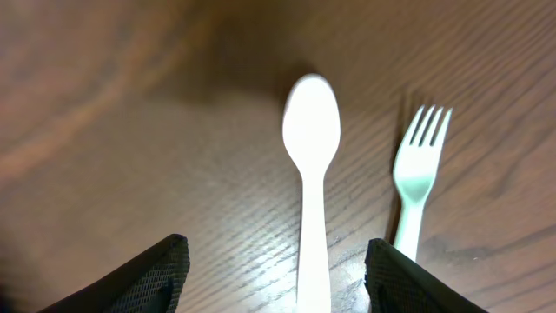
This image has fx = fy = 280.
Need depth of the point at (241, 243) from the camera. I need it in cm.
Somewhere near 18.5 cm.
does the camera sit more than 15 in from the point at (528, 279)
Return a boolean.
False
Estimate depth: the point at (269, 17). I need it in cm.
Estimated at 16.0 cm.
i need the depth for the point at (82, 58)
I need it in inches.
6.5 in from the camera.
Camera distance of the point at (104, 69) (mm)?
I'd say 166 mm.
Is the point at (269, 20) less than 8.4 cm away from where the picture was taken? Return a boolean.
False
